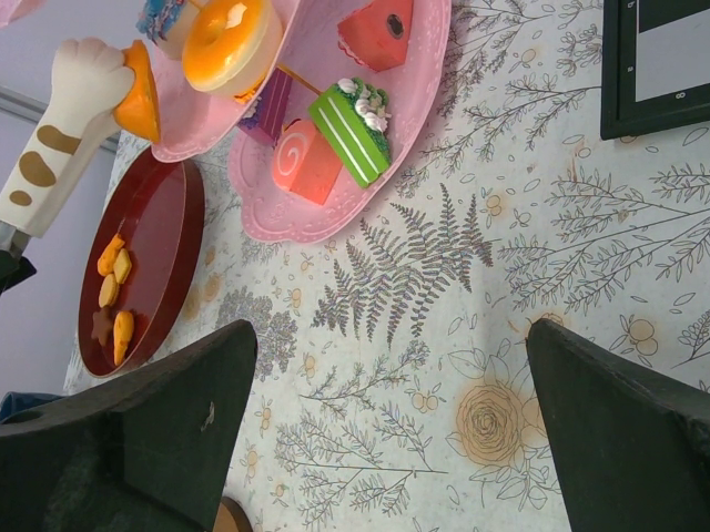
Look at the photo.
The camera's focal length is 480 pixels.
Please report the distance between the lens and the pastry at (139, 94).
30.4 cm.
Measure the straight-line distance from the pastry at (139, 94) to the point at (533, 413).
29.2 cm.
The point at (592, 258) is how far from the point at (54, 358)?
83.8 cm.
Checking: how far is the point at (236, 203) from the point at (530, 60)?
32.0 cm.
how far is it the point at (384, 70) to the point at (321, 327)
20.4 cm.
